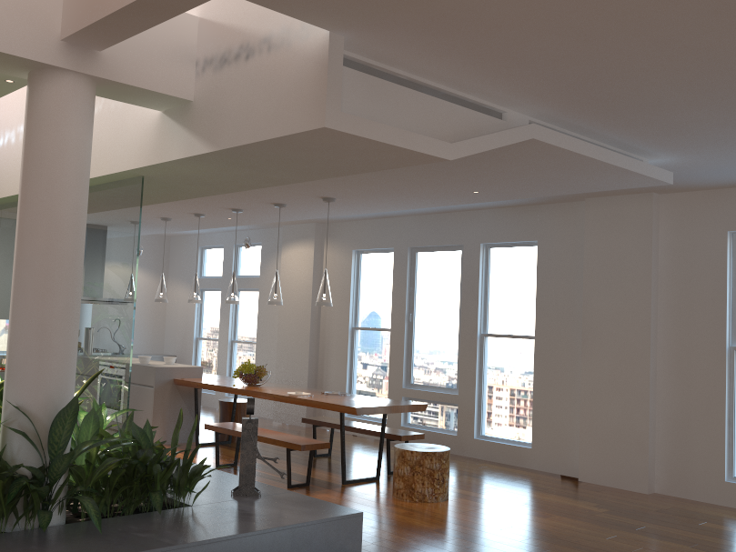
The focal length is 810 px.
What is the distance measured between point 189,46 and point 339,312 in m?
6.34

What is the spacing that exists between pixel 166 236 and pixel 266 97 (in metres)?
10.1

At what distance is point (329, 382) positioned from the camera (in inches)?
414

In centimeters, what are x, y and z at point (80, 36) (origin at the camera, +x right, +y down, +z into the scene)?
(-138, -115, 383)

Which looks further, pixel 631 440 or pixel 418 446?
pixel 631 440

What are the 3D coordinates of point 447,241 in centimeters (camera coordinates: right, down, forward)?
(91, -40, 925)

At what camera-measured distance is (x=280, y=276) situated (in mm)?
11207

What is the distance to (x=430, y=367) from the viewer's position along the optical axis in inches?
370

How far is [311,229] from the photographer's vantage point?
35.4ft

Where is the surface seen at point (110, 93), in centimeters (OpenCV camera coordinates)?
(-139, -99, 432)

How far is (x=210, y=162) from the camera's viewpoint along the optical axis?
4.54 meters

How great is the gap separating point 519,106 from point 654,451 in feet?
13.2

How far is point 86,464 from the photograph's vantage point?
13.2 ft

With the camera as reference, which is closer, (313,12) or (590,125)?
(313,12)

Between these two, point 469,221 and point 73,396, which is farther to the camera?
point 469,221

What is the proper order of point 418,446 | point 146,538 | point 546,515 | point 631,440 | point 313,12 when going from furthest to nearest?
point 631,440 > point 418,446 > point 546,515 > point 146,538 > point 313,12

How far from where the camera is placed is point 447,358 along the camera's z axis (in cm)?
923

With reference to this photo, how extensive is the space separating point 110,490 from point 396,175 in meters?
3.12

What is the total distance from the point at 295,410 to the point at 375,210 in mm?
3809

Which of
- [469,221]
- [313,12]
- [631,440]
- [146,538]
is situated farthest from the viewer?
[469,221]

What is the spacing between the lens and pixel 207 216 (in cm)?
915

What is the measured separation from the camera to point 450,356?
9.20m

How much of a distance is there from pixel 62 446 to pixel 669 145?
4255 millimetres
